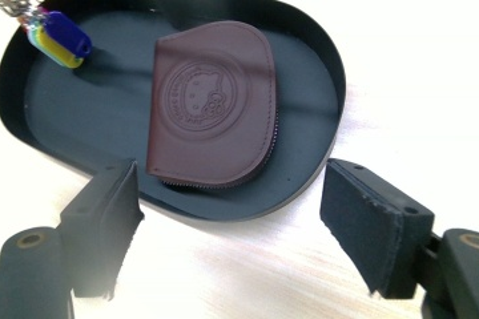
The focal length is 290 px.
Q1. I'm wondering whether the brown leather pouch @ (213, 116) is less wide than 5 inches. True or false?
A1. true

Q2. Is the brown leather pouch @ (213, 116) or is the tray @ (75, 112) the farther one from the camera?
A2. tray

